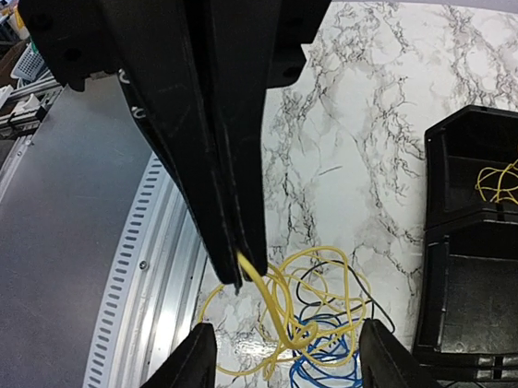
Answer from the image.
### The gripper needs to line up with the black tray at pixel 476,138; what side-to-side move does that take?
20.9 cm right.

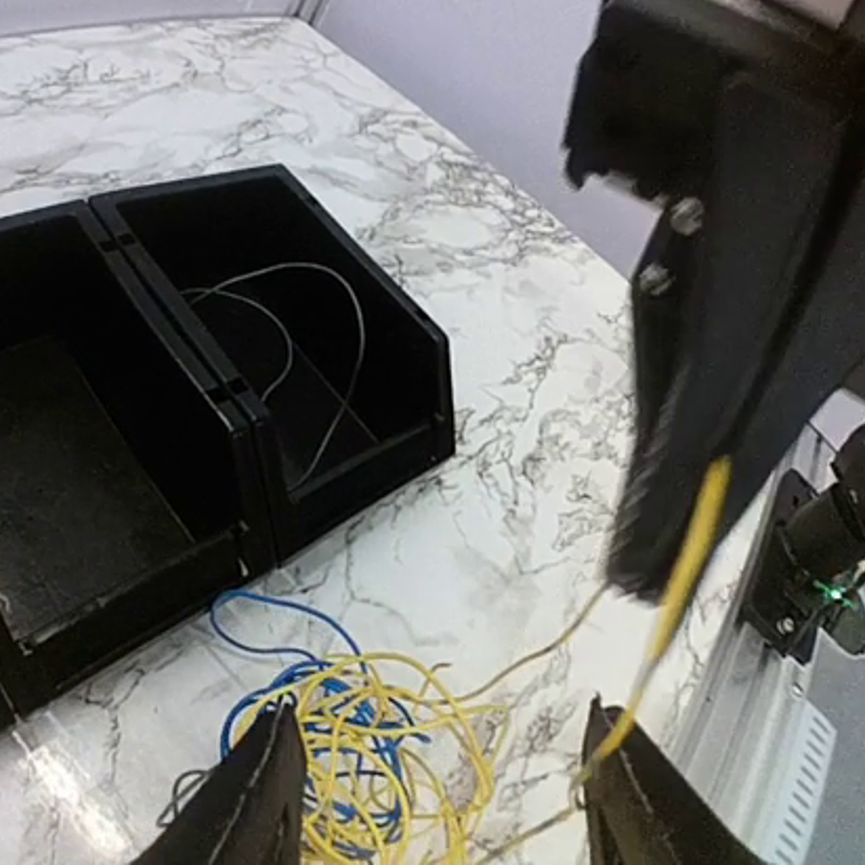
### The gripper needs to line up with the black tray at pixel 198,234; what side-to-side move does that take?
12.8 cm left.

